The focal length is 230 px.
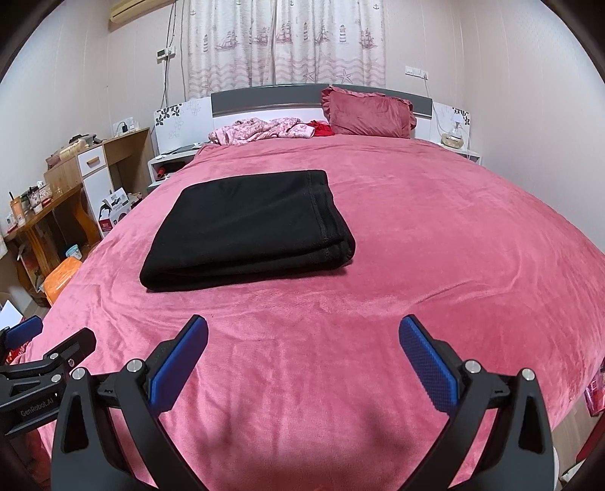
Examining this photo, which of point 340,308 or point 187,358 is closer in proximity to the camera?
point 187,358

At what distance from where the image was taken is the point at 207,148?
126.5cm

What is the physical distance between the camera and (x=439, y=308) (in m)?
0.25

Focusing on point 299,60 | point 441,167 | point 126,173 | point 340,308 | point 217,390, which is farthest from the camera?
point 126,173

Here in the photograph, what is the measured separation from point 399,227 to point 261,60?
69.72 inches

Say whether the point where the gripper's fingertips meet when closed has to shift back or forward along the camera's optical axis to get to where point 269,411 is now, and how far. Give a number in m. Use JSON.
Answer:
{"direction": "forward", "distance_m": 0.038}

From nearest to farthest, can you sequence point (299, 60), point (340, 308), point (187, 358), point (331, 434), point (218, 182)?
point (187, 358)
point (331, 434)
point (340, 308)
point (218, 182)
point (299, 60)

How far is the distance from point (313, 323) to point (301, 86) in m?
1.81

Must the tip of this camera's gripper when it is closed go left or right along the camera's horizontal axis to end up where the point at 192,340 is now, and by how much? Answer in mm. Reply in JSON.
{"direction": "left", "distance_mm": 50}

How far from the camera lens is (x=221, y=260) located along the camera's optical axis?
0.872 ft

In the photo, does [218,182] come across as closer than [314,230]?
No

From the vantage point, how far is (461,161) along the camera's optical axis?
979 millimetres

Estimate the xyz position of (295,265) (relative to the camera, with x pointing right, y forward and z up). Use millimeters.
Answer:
(-9, 280, -15)

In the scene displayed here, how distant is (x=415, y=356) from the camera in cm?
8.7

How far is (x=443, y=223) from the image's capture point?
1.347 feet

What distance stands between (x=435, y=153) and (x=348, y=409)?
4.473 feet

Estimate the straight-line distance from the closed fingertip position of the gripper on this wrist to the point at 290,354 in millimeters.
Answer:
108

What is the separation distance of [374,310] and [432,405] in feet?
0.42

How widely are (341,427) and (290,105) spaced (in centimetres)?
187.3

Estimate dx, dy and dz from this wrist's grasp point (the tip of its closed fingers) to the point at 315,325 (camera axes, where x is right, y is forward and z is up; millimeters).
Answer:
(12, 113, -41)

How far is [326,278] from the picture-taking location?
29.3cm

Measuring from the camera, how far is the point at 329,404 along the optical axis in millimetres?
171

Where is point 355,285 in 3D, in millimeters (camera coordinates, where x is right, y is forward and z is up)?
(65, 284, -40)

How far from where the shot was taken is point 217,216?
1.059 feet

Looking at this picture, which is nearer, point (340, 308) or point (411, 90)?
point (340, 308)

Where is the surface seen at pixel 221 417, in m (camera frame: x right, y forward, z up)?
(-0.072, 0.159, -0.145)

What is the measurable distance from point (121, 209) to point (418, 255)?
1684mm
